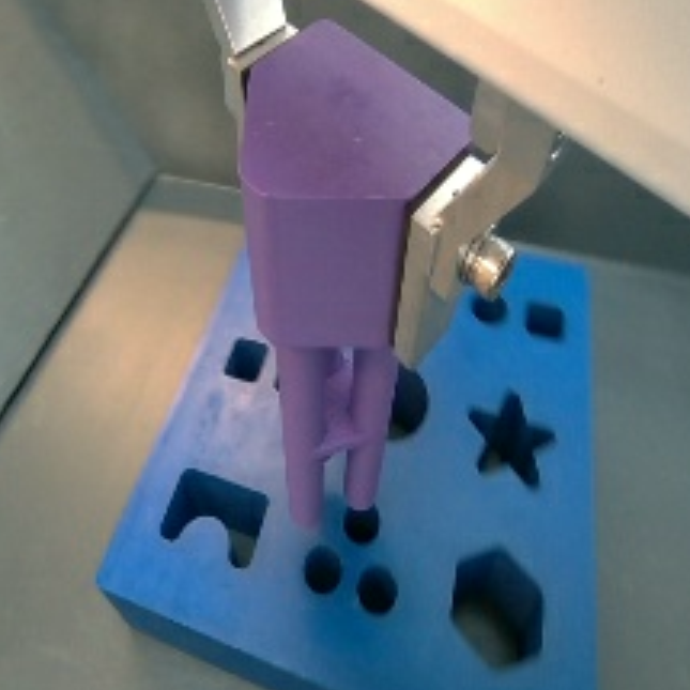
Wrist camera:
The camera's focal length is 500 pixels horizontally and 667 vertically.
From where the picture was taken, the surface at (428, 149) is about 0.118 m away.
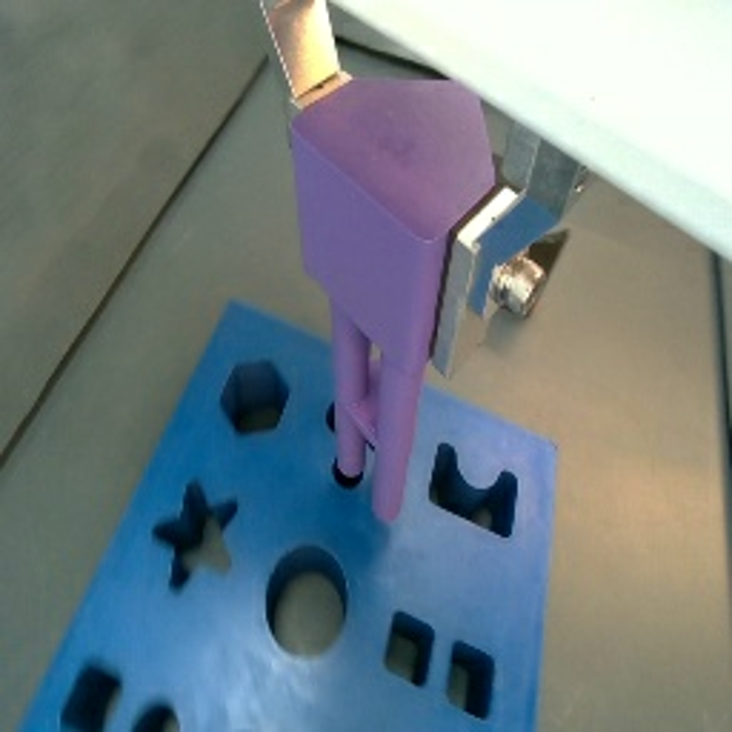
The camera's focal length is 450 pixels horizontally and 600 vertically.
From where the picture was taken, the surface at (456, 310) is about 0.142 m away.
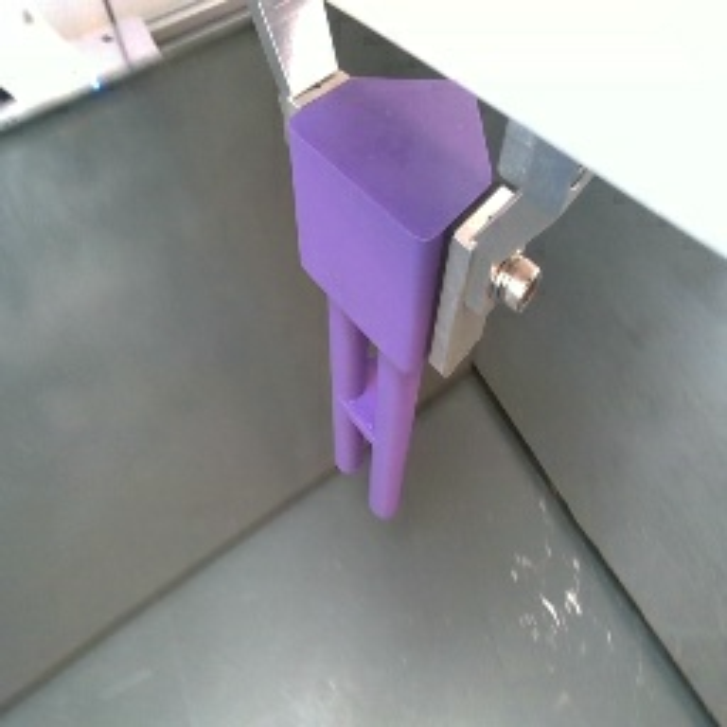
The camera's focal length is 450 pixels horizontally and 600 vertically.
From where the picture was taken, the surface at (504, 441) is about 0.324 m away.
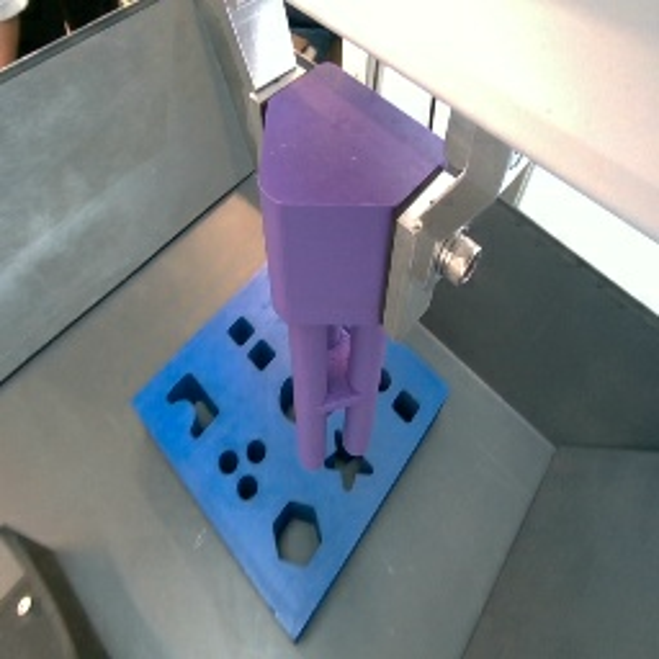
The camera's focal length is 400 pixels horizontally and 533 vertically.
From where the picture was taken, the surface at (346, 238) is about 0.114 m away.
